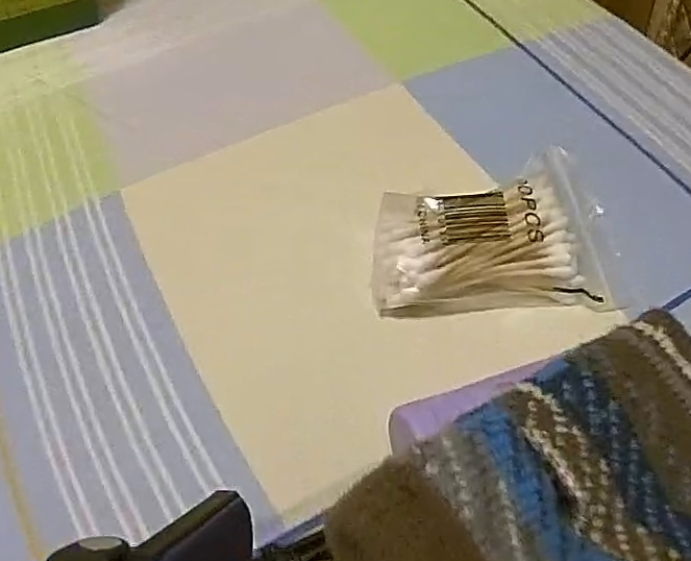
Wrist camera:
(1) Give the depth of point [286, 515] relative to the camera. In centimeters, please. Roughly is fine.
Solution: 23 centimeters.
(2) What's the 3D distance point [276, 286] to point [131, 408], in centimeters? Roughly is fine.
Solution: 7 centimeters.
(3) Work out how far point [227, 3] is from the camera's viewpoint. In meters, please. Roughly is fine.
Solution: 0.42 meters.
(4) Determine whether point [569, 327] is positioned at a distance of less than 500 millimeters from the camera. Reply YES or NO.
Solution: YES.
